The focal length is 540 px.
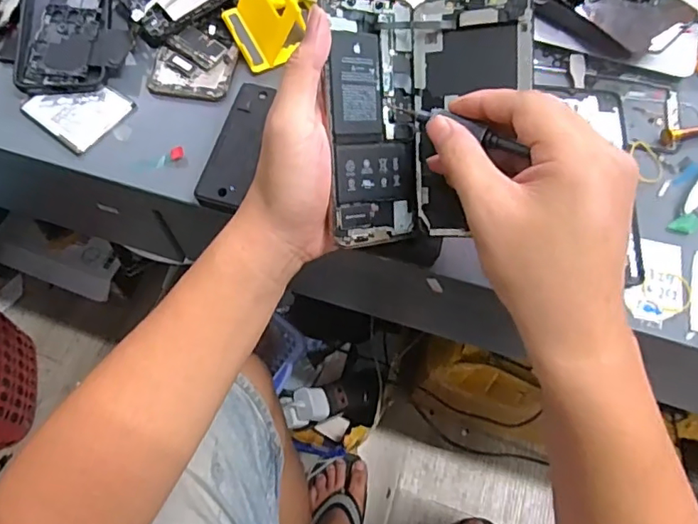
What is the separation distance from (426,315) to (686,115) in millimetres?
478

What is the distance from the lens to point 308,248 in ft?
1.124

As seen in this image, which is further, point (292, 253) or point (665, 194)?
point (665, 194)

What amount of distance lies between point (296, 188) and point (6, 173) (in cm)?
93.9

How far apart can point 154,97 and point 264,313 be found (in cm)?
21.5

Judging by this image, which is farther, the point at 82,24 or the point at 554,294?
the point at 82,24

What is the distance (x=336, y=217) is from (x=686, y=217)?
25.9 cm

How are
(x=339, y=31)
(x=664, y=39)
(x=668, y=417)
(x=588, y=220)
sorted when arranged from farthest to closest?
(x=668, y=417), (x=664, y=39), (x=339, y=31), (x=588, y=220)

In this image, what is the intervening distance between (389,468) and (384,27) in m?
0.857

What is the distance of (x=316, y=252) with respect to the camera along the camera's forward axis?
0.349m

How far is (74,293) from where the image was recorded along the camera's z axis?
108.7 centimetres

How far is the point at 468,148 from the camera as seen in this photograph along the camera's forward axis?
298mm

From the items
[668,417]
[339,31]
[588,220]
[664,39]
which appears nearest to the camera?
[588,220]

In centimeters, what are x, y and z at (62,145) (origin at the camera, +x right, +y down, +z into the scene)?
(-22.7, -9.2, 40.8)

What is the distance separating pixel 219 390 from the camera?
35.4cm

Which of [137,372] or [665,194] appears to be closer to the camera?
[137,372]

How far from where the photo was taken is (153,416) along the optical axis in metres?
0.325

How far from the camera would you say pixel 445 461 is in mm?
1037

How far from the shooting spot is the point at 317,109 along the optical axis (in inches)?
12.30

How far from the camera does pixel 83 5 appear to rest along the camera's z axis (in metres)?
0.438

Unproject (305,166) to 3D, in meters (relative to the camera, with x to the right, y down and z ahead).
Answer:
(-0.025, -0.054, 0.301)

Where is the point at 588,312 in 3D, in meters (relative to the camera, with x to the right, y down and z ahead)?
(0.111, 0.023, 0.267)

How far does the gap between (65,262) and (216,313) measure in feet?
2.943
